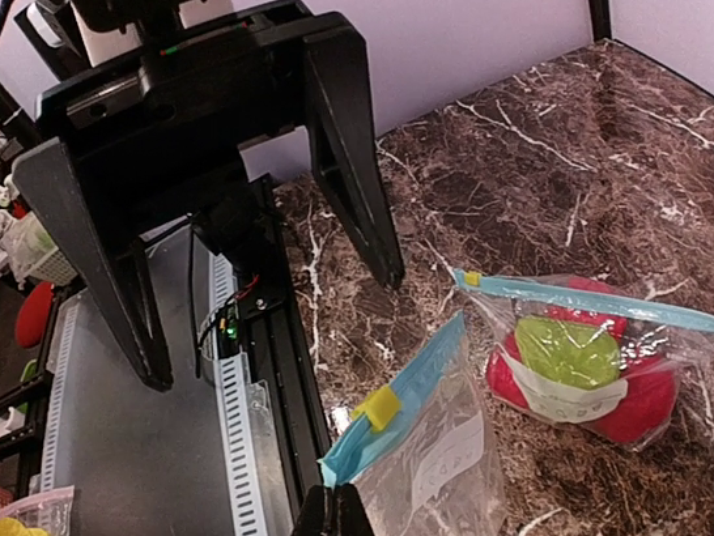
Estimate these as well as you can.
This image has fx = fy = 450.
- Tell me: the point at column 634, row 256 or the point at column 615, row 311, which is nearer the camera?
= point at column 615, row 311
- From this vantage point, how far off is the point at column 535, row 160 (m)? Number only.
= 0.567
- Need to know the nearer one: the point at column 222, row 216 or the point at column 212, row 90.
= point at column 212, row 90
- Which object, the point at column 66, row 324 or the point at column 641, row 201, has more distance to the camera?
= point at column 66, row 324
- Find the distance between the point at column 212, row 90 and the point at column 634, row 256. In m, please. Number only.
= 0.459
